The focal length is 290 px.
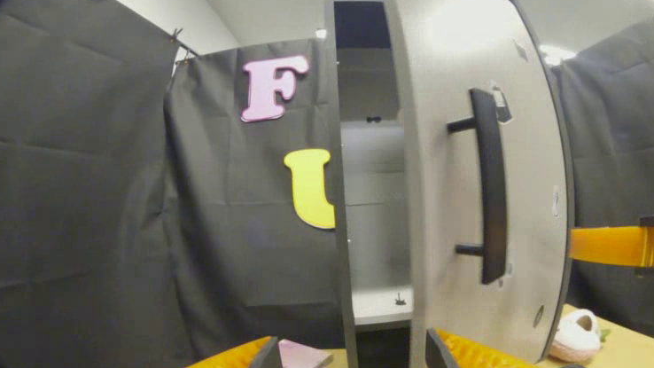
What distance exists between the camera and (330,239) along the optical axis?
966 mm

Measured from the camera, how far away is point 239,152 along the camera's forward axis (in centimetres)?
106.2

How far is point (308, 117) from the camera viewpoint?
43.26 inches

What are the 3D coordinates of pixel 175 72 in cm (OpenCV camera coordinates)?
(-75.5, -62.3, 115.7)

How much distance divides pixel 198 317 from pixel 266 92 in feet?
3.55

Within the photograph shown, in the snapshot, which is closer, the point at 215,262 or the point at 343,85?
the point at 343,85

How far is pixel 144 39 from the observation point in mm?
891

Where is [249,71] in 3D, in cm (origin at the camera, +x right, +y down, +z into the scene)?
(-35.3, -56.8, 114.2)

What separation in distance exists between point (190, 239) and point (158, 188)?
0.860ft

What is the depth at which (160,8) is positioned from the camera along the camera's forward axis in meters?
1.42

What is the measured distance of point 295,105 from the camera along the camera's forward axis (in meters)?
1.11

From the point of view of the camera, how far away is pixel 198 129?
1.08 meters

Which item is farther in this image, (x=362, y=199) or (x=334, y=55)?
(x=362, y=199)

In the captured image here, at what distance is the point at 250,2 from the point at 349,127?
2.67 metres

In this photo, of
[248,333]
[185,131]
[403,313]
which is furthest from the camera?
[185,131]

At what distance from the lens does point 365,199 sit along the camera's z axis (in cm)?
66.7

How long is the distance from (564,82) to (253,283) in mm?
1674

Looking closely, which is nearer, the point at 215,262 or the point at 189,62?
the point at 215,262

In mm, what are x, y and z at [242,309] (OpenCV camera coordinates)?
(-323, 528, 928)

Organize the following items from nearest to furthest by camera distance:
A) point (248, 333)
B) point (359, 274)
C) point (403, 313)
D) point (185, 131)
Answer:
point (403, 313), point (359, 274), point (248, 333), point (185, 131)

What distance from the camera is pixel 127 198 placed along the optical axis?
0.82 m

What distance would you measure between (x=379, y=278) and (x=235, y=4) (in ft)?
10.17

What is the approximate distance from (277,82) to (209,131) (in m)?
0.37
